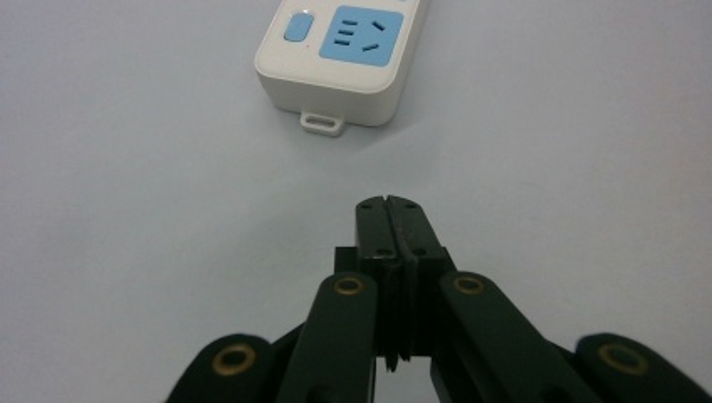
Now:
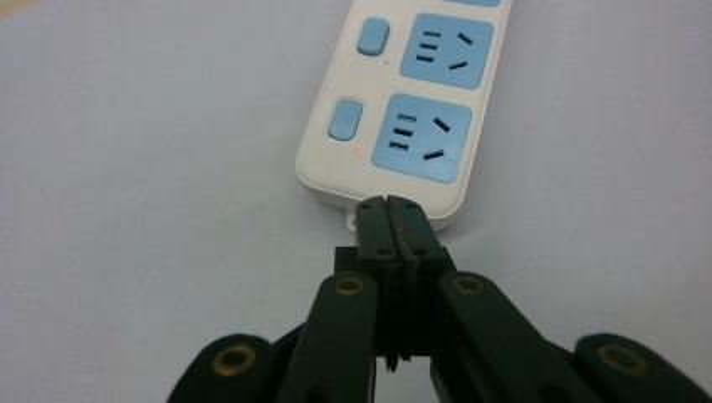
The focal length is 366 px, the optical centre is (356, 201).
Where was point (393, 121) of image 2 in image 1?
[338, 25]
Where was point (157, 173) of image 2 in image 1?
[133, 94]
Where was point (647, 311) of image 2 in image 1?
[557, 181]
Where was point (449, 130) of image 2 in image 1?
[384, 29]
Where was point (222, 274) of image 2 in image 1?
[186, 170]
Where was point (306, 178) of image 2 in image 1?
[263, 70]
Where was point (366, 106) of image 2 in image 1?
[316, 16]
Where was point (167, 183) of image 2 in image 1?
[141, 101]
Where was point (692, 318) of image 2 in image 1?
[593, 184]
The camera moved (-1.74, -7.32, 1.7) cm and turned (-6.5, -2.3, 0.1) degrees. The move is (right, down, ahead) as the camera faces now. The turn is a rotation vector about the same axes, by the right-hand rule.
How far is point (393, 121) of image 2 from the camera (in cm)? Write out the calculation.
In image 1: (338, 25)
Lens distortion: small
Corrected for the turn = (338, 25) rotated by (6.5, 2.3, -0.1) degrees = (352, -29)
Parallax in y = -29 - 121 = -150 px
Pixels from centre = -29 - 201 = -230 px
Depth = (focal length × move down - pixels from centre × move ahead) / parallax = (366 × (-7.32) - (-230) × 1.7) / (-150) = (-2679.12 - (-391)) / (-150) = -2288.12 / (-150) = 15.3 cm
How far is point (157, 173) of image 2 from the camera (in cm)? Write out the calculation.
In image 1: (133, 94)
Lens distortion: small
Corrected for the turn = (133, 94) rotated by (6.5, 2.3, -0.1) degrees = (144, 51)
Parallax in y = 51 - 173 = -122 px
Pixels from centre = 51 - 201 = -150 px
Depth = (focal length × move down - pixels from centre × move ahead) / parallax = (366 × (-7.32) - (-150) × 1.7) / (-122) = (-2679.12 - (-255)) / (-122) = -2424.12 / (-122) = 19.9 cm
